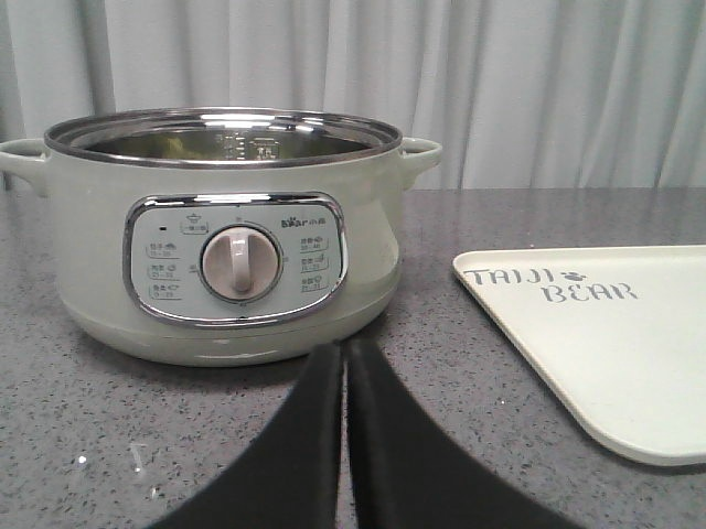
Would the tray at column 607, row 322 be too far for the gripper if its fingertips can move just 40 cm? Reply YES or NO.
NO
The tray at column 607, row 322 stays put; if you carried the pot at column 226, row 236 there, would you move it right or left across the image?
right
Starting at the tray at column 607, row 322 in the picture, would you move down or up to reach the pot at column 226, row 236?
up
